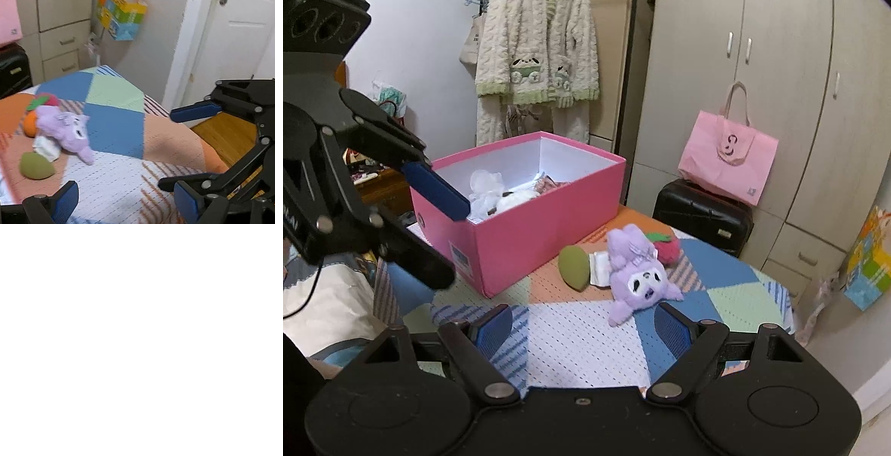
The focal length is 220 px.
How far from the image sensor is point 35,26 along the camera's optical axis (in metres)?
1.04

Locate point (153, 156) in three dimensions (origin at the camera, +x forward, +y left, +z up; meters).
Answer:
(0.386, -0.028, -0.076)

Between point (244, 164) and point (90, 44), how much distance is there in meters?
1.26

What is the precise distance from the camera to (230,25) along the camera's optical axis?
0.98 meters

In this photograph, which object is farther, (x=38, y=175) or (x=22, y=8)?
(x=22, y=8)

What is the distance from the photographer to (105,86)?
52.0 cm

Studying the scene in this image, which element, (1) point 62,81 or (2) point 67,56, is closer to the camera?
(1) point 62,81

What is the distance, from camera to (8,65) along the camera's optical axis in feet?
2.69

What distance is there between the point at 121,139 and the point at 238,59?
3.691 ft

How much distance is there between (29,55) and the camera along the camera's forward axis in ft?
3.65

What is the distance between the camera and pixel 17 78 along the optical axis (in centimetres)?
88.0

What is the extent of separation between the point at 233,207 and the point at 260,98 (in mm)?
146

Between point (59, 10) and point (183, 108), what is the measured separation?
111.6 cm

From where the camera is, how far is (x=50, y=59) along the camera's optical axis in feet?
4.05

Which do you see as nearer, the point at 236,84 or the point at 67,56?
the point at 236,84

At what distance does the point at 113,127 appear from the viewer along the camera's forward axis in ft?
1.38

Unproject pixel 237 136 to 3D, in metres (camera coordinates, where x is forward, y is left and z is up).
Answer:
(1.442, -0.701, -0.158)

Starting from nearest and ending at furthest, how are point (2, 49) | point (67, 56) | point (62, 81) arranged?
point (62, 81) < point (2, 49) < point (67, 56)

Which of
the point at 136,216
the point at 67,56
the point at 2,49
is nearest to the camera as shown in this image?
the point at 136,216

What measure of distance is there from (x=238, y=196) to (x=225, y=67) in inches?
46.55

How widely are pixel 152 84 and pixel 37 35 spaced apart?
671 mm

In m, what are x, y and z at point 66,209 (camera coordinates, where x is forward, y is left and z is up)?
(0.116, 0.041, -0.056)

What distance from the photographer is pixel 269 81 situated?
210 millimetres
